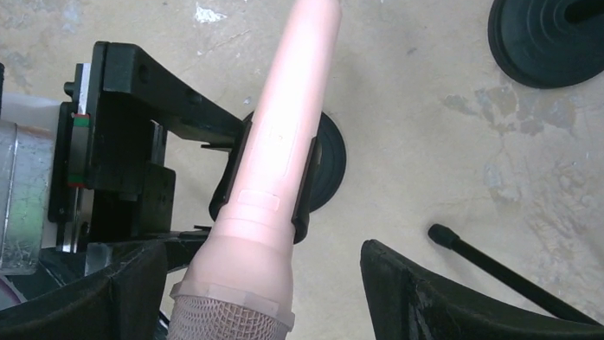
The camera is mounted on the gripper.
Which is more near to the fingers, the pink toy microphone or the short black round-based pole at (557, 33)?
The pink toy microphone
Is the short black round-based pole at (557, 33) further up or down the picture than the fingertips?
Up
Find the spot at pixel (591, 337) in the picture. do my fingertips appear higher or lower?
Higher
